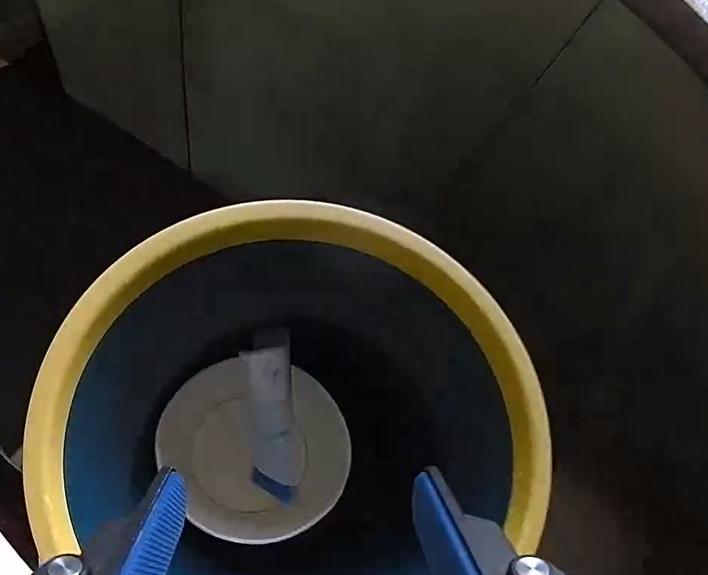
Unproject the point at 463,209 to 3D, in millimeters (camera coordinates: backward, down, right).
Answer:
(-524, -91, 126)

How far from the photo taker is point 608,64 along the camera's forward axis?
0.954 ft

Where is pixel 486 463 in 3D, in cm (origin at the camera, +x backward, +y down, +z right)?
(-21.9, 8.7, 7.0)

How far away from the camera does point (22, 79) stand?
88.8 cm

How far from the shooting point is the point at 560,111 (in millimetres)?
353

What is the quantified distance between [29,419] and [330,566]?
191mm

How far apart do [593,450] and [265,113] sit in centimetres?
76.0

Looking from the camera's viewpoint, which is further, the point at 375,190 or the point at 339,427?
the point at 375,190

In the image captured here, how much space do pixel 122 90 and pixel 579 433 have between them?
3.309ft

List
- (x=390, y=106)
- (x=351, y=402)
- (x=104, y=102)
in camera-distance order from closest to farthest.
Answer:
1. (x=351, y=402)
2. (x=390, y=106)
3. (x=104, y=102)

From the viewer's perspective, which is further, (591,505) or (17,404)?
(591,505)

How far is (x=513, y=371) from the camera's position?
0.683ft

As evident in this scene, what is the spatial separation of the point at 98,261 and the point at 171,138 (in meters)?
0.264

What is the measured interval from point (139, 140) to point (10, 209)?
308mm

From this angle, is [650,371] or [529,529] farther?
[650,371]

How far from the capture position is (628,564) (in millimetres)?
870

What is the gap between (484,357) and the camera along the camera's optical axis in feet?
0.724

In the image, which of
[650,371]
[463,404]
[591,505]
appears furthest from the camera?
[591,505]

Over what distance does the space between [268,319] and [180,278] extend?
7.0 cm

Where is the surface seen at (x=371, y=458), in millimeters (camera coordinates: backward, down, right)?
(-291, 111, 13)

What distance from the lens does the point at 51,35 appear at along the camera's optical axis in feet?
2.204

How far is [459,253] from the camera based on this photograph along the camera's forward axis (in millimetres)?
589

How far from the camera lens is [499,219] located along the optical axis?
499mm
